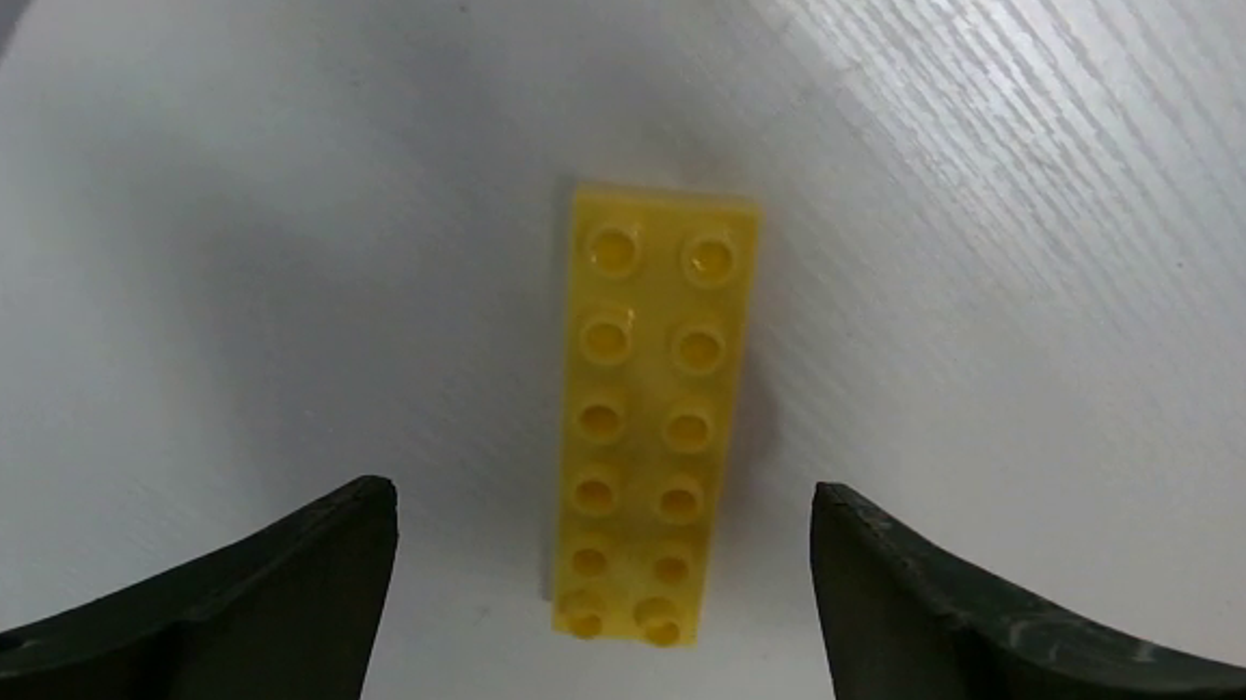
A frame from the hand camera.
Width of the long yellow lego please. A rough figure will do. The width of the long yellow lego is 3 cm.
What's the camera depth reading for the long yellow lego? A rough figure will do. The distance from the camera to the long yellow lego is 14 cm.
